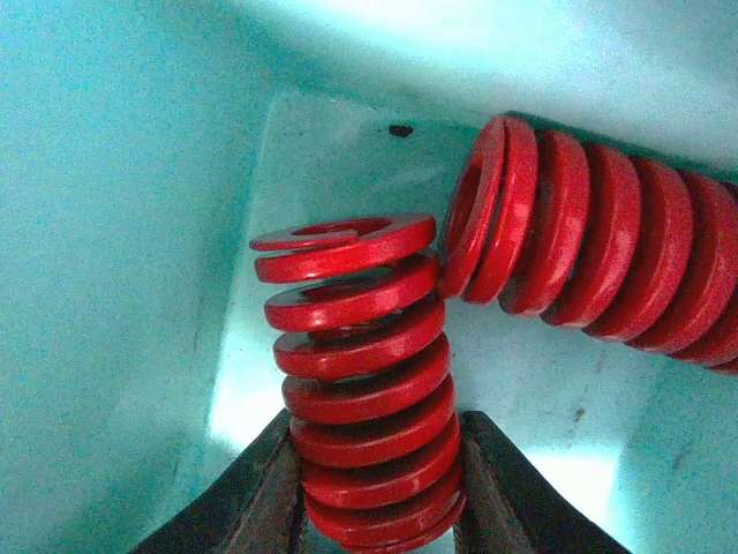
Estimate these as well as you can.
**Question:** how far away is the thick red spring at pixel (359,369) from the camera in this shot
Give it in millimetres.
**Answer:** around 66 millimetres

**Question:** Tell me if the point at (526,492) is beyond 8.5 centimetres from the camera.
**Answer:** no

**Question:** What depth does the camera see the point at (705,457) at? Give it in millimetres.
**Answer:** around 90 millimetres

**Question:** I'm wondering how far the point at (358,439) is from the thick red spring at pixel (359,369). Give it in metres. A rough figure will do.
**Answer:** around 0.01 metres

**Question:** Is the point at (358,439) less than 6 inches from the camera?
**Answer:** yes

